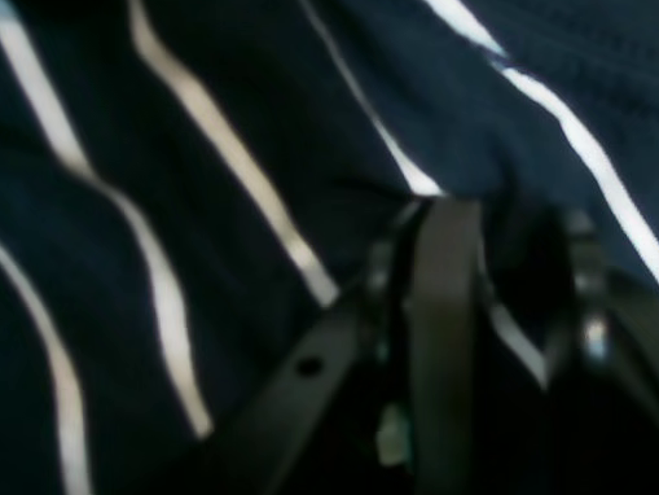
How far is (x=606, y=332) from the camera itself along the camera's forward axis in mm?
85

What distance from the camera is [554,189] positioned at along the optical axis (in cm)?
11.4

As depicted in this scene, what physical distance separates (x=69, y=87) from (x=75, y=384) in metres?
0.05

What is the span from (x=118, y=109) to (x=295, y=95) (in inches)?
1.12

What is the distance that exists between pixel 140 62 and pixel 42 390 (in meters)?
0.06

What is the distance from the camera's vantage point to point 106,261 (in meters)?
0.13

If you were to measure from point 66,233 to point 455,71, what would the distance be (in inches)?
2.67

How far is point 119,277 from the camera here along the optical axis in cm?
12.7

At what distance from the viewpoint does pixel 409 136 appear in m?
0.12

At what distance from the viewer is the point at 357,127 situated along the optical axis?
4.72 inches

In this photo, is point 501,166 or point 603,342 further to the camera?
point 501,166

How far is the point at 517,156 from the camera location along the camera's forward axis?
116 mm

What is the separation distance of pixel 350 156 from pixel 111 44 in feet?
0.13

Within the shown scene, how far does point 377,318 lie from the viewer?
0.10 m

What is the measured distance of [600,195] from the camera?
11.3 cm

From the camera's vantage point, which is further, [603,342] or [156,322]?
[156,322]

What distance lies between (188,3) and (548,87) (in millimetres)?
58

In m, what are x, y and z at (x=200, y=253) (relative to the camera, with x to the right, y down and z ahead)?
(-0.020, 0.001, 0.126)

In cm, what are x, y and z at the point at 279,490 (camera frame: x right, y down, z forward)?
(-0.4, 2.3, 6.7)

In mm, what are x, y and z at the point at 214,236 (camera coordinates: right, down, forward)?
(-18, -1, 125)
